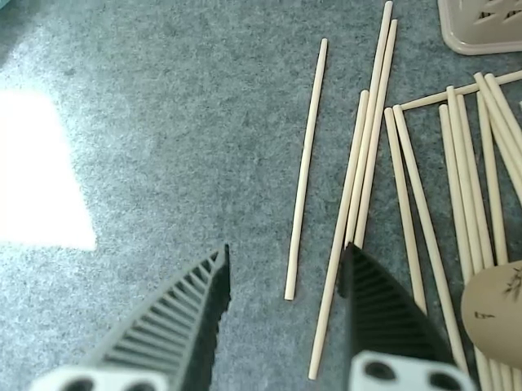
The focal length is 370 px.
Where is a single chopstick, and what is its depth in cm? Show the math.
Pixel: (306, 171)
Edge pixels: (288, 300), (322, 39)
Span in the image = √((322 - 288)² + (300 - 39)²) = 263 px
True span ≈ 19.3 cm
Distance = focal length × true span / span in the image = 370 × 19.3 / 263 = 27.2 cm
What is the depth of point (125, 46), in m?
0.31
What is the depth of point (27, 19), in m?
0.34
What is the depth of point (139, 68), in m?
0.30
